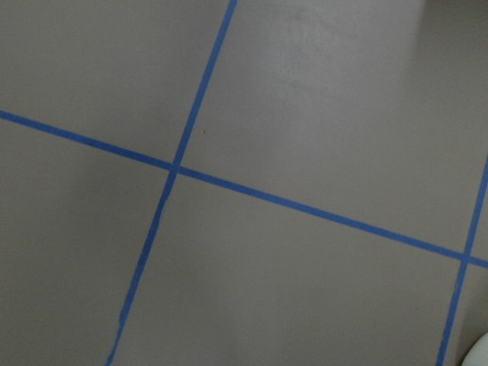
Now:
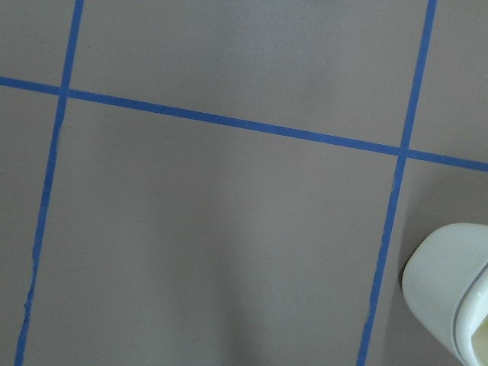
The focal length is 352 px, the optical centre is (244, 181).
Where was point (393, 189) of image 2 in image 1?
[455, 290]
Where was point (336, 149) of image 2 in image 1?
[410, 249]
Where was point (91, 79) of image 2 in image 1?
[202, 160]
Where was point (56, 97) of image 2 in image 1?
[167, 172]
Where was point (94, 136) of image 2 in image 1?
[197, 211]
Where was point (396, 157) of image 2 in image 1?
[459, 261]
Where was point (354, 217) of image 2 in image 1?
[421, 313]
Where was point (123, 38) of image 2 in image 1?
[235, 129]
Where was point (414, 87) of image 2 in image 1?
[477, 203]
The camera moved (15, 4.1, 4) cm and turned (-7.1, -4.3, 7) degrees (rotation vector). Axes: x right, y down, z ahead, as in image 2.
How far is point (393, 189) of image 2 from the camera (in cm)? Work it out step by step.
Match in image 1: (455, 290)
Lens distortion: small
Without the rotation = (455, 290) rotated by (7.1, 4.3, -7) degrees = (496, 220)
Parallax in x = 496 - 393 = 103 px
Pixels from centre = 496 - 244 = 252 px
Depth = (focal length × move right - pixels from centre × move ahead) / parallax = (352 × 15 - 252 × 4) / 103 = (5280 - 1008) / 103 = 4272 / 103 = 41.5 cm
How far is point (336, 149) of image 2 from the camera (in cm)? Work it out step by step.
Match in image 1: (410, 249)
Lens distortion: small
Without the rotation = (410, 249) rotated by (7.1, 4.3, -7) degrees = (446, 184)
Parallax in x = 446 - 336 = 110 px
Pixels from centre = 446 - 244 = 202 px
Depth = (focal length × move right - pixels from centre × move ahead) / parallax = (352 × 15 - 202 × 4) / 110 = (5280 - 808) / 110 = 4472 / 110 = 40.7 cm
